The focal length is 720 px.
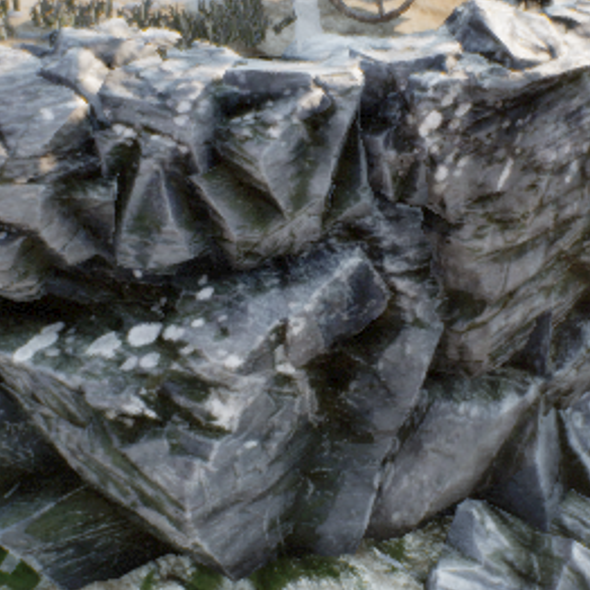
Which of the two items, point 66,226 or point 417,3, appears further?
point 417,3

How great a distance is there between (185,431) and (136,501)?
1.22 metres

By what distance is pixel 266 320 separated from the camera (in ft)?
24.7

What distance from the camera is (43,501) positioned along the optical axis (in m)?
9.10

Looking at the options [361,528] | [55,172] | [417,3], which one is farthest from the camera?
[361,528]

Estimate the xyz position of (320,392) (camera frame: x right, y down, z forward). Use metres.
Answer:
(0.34, 1.19, 8.83)

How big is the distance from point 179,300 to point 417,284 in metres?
2.67

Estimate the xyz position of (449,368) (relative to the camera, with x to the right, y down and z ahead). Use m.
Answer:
(2.05, 0.96, 9.42)

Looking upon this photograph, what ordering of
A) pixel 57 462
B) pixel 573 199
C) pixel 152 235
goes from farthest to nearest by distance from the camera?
pixel 57 462
pixel 573 199
pixel 152 235

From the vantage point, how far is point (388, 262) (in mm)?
7898

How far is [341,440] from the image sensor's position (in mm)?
9308

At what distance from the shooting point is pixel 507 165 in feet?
23.9

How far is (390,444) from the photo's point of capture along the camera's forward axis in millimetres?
9419

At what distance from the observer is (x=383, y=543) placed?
10708mm

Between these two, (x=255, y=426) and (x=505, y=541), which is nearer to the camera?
(x=255, y=426)

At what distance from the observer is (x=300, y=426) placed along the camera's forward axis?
883cm

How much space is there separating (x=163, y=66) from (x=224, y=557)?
6.15 meters

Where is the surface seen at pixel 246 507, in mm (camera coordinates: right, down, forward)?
(-585, 2659, 9125)

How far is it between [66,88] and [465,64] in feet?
12.4

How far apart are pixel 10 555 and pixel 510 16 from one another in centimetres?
944

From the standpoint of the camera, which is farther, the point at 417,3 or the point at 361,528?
the point at 361,528

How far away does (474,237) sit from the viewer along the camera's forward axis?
7.72 m

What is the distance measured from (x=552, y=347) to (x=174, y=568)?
6.18m
